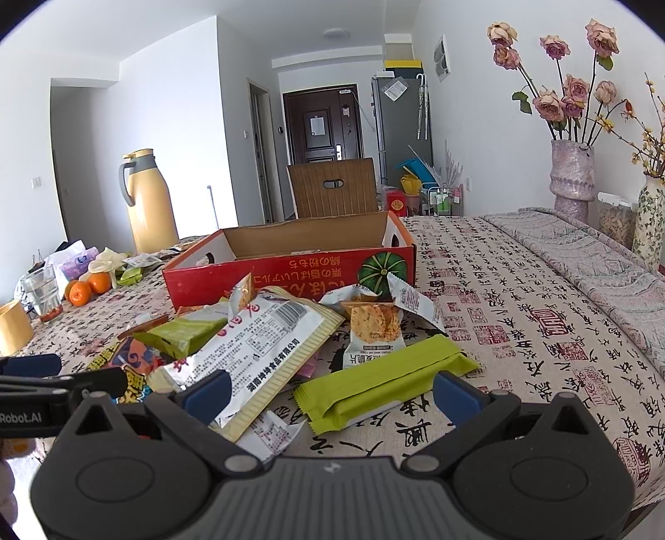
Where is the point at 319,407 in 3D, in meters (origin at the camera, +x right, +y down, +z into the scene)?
(-0.010, 0.074, 0.204)

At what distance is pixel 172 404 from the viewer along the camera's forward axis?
7.6 cm

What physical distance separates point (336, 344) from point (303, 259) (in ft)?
0.347

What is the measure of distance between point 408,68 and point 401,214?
187.1 cm

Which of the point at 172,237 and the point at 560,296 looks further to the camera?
the point at 172,237

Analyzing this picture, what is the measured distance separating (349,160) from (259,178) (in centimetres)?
248.9

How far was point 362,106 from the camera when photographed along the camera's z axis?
4014mm

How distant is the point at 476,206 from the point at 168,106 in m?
2.941

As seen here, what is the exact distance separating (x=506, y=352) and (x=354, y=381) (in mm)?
149

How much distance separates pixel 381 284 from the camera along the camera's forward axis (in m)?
0.355

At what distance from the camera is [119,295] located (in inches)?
19.60

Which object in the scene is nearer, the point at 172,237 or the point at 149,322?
the point at 149,322

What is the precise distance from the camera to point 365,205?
133.1 centimetres

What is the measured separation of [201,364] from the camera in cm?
20.4

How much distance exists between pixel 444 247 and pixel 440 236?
0.264 feet

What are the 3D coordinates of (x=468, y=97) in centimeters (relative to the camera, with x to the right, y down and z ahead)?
(82.0, -124.0, 146.0)

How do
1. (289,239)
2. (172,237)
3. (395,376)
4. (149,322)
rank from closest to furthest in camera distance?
(395,376), (149,322), (289,239), (172,237)

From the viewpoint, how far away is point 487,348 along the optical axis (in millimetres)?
262

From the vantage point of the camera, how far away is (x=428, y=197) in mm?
1995

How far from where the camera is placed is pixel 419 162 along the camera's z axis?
2.468 m

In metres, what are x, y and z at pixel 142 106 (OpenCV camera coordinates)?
(-2.005, -2.037, 2.307)

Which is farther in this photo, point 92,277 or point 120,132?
point 120,132

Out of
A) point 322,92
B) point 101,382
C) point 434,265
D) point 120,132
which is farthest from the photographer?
point 322,92
